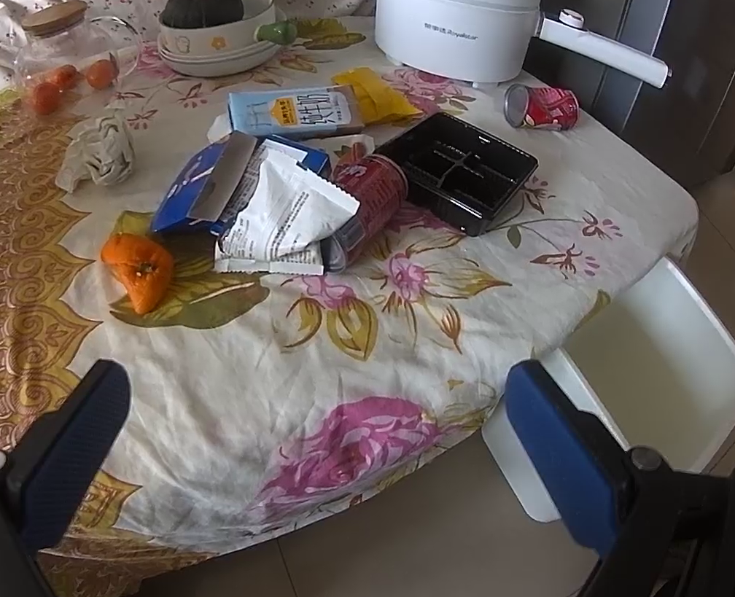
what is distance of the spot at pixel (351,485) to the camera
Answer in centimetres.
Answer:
28.4 cm
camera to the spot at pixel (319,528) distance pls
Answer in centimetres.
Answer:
49.2 cm
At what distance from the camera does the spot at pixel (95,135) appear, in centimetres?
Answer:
32.8 cm
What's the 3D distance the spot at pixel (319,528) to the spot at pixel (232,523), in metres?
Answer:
0.268 m
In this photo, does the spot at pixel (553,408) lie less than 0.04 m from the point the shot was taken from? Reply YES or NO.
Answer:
NO
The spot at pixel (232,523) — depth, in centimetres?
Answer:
26.0 cm
